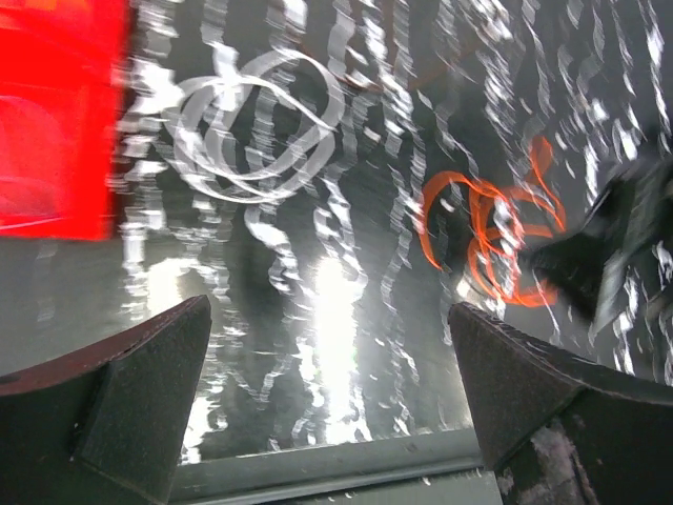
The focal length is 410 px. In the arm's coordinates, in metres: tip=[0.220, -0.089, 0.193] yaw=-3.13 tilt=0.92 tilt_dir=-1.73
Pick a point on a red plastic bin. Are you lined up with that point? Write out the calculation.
Red plastic bin: pixel (61, 46)
Where the gripper would land if it went straight down: (285, 288)
Offset right in the image ≈ -0.142 m
Offset up in the image ≈ 0.147 m
Image right, in the arm's axes = (cos(yaw), sin(yaw)) = (cos(-3.13), sin(-3.13)) = (-1.000, -0.012)
Image up, in the arm's axes = (-sin(yaw), cos(yaw)) = (0.012, -1.000)
Move = offset right × image right + offset up × image up = -0.142 × (-1.000, -0.012) + 0.147 × (0.012, -1.000) = (0.144, -0.145) m
Goal = tip + move = (0.220, -0.089) + (0.144, -0.145) = (0.364, -0.234) m
Distance to move = √(0.144² + (-0.145)²) = 0.204 m
Lined up (within 0.02 m)? 0.204 ≥ 0.02, so no
